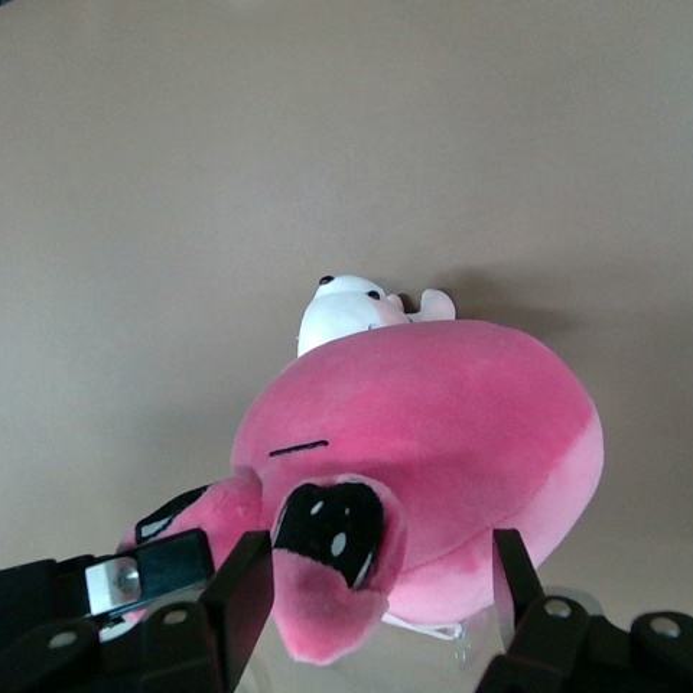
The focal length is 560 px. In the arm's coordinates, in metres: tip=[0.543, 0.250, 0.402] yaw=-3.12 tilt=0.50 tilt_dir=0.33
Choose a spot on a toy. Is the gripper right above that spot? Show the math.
Toy: at (406, 439)
Going straight down, the gripper lands at: (381, 552)
Gap right in the image ≈ -0.012 m, after correcting for the viewing angle (in raw pixels, the point is right of the landing spot)
Gap up in the image ≈ 0.017 m
Image right, in the arm's axes = (cos(yaw), sin(yaw)) = (cos(-3.12), sin(-3.12)) = (-1.000, -0.022)
Image up, in the arm's axes = (-sin(yaw), cos(yaw)) = (0.022, -1.000)
Move = gap right × image right + gap up × image up = -0.012 × (-1.000, -0.022) + 0.017 × (0.022, -1.000) = (0.012, -0.017) m
Goal = tip + move = (0.543, 0.250) + (0.012, -0.017) = (0.555, 0.233) m
Length of the move = √(0.012² + (-0.017)²) = 0.021 m
Lined up (within 0.02 m)? 0.021 ≥ 0.02, so no
